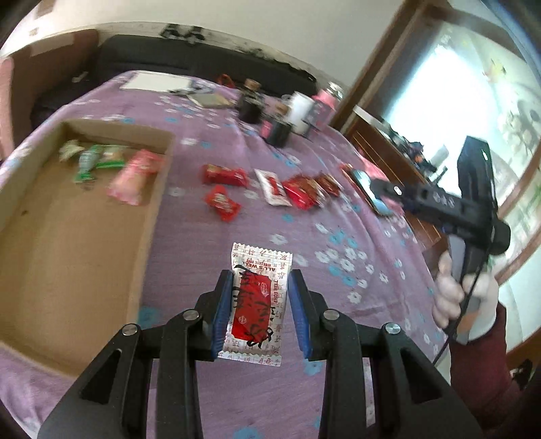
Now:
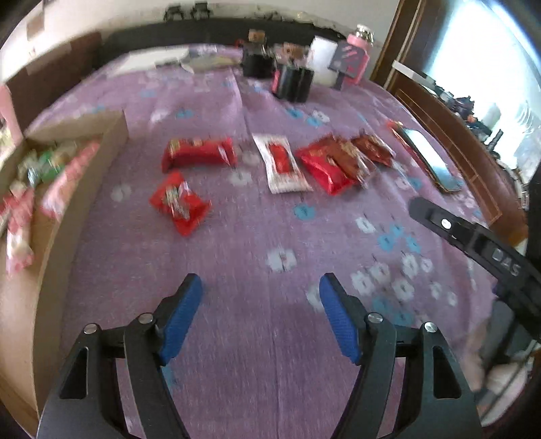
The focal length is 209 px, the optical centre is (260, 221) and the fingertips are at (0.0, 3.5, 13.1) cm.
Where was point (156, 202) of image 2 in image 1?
[207, 201]
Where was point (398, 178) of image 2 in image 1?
[343, 204]
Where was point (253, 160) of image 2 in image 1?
[256, 185]
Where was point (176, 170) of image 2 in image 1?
[216, 184]
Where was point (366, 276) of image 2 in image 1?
[323, 254]
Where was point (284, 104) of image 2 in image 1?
[270, 147]
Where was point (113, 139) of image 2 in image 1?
[170, 153]
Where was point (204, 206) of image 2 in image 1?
[236, 207]
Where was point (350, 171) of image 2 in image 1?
[313, 197]
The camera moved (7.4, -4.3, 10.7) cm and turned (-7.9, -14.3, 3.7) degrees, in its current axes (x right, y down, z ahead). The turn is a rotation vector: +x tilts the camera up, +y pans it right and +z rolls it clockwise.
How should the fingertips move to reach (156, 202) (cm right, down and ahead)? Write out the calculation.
In image 1: (207, 201)
Lens distortion: too large to triangulate
Estimated depth ≈ 13.8 cm
Right of the camera ≈ -7.5 cm
Down from the camera ≈ -1.4 cm
From the fingertips = (right, down, depth) − fingertips = (-7.5, -1.4, 13.8) − (0.0, 3.5, 13.1) = (-7.5, -4.9, 0.7) cm
If I closed now, would that point be between the fingertips? no
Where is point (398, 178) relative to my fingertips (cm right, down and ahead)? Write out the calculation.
In image 1: (343, 204)
Lens distortion: too large to triangulate
Estimated depth ≈ 22.5 cm
Right of the camera ≈ 17.9 cm
Down from the camera ≈ -5.6 cm
From the fingertips = (right, down, depth) − fingertips = (17.9, -5.6, 22.5) − (0.0, 3.5, 13.1) = (17.9, -9.1, 9.4) cm
If I closed now, would that point be between the fingertips? no
